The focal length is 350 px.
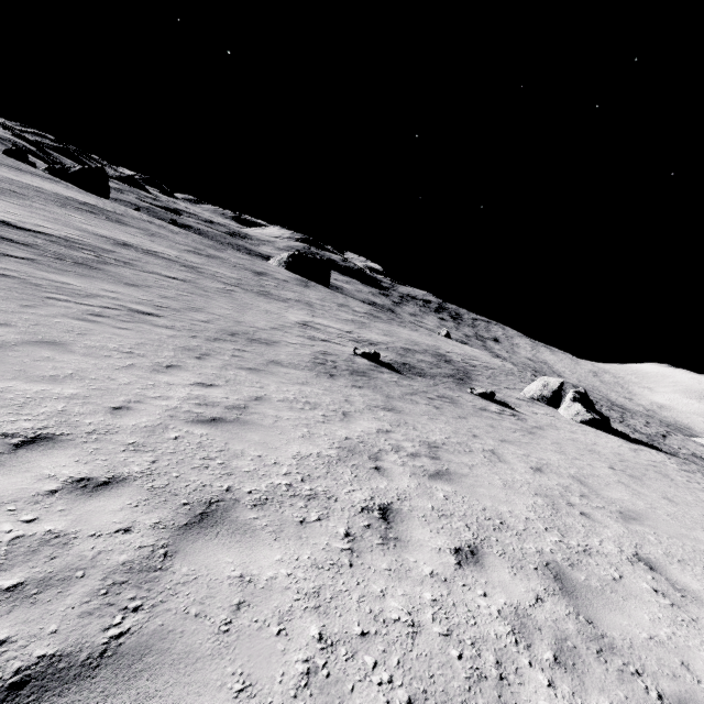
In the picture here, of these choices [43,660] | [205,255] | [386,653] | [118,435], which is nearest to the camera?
[43,660]

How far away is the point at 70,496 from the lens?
3238 millimetres

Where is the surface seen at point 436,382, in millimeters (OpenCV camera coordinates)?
(4673, 1680, 19547)

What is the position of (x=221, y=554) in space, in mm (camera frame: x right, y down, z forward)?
(-1137, 1770, 3070)

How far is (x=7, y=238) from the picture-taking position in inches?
589

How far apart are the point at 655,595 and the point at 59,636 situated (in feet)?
20.1

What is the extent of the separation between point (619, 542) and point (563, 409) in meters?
20.8

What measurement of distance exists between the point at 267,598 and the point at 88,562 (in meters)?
1.37

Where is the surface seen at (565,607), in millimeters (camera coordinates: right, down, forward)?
(2253, 2693, 3707)

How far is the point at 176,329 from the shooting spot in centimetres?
1126

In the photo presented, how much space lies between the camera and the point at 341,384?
11.8m

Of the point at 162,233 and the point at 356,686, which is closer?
the point at 356,686

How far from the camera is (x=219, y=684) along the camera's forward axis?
6.79 ft

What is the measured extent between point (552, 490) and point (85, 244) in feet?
83.1

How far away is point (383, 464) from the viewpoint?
20.3 ft

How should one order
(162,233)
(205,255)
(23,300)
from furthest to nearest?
(162,233), (205,255), (23,300)

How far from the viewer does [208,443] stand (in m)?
4.99

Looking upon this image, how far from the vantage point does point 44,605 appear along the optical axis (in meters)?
2.24

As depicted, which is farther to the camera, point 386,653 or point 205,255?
point 205,255

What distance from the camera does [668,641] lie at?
3572 mm

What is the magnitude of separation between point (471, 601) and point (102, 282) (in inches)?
630

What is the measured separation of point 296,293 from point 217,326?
2691cm

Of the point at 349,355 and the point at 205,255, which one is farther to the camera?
the point at 205,255
